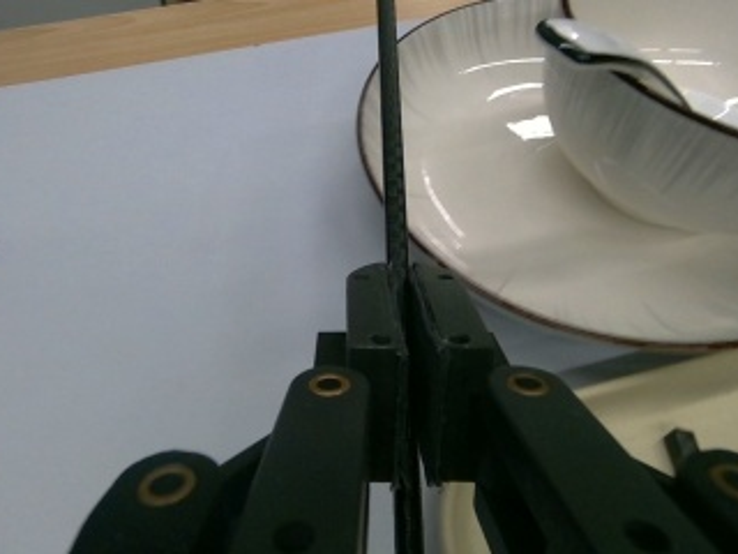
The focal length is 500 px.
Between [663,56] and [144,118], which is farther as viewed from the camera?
[144,118]

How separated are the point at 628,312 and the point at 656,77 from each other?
0.242 feet

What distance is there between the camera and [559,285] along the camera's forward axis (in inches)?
6.84

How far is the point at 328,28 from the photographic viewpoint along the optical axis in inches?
12.12

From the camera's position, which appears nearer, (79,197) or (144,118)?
(79,197)

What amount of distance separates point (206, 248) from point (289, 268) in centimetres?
3.5

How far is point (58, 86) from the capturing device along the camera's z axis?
24.7cm

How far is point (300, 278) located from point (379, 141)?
59 millimetres

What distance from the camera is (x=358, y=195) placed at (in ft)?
0.68

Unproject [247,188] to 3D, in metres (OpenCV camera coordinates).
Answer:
(-0.051, -0.038, 0.210)

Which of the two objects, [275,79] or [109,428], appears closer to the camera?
[109,428]

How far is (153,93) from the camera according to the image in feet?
0.80

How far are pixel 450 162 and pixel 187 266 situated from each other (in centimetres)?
11.2

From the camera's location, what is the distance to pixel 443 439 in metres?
0.07

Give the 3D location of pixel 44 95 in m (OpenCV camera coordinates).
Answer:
(-0.163, -0.091, 0.243)

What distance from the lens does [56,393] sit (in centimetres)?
15.9

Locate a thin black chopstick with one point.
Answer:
(393, 151)

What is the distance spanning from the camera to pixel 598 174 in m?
0.16
